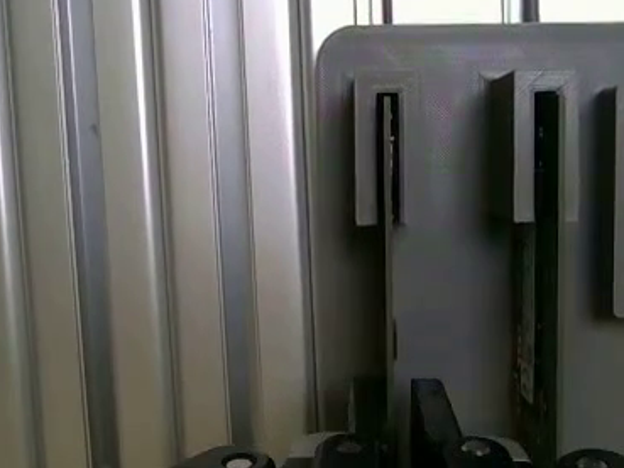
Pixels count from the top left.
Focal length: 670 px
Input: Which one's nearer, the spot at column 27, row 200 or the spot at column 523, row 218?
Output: spot at column 523, row 218
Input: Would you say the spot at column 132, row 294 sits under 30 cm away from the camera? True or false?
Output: true
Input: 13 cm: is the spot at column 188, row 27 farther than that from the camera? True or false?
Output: true
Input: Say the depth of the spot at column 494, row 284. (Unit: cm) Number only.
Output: 17.5
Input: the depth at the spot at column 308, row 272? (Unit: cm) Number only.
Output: 18.5
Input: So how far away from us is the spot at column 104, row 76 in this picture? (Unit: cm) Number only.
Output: 18.3
